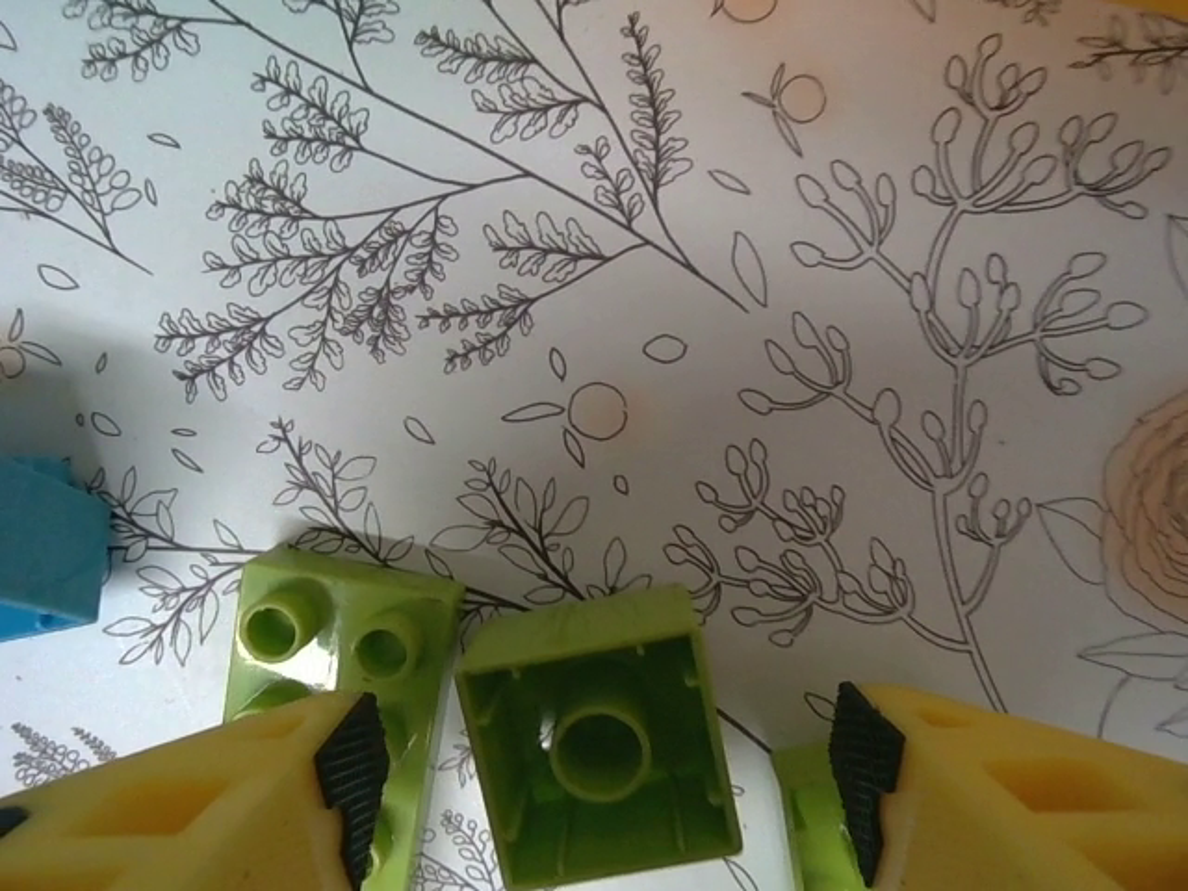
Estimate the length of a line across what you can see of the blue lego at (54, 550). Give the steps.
True size ≈ 2.7 cm
Endpoints: (54, 459), (54, 630)
Apparent size = 630 - 459 = 171 px
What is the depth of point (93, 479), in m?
0.115
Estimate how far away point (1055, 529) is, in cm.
11.1
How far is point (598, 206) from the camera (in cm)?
10.8
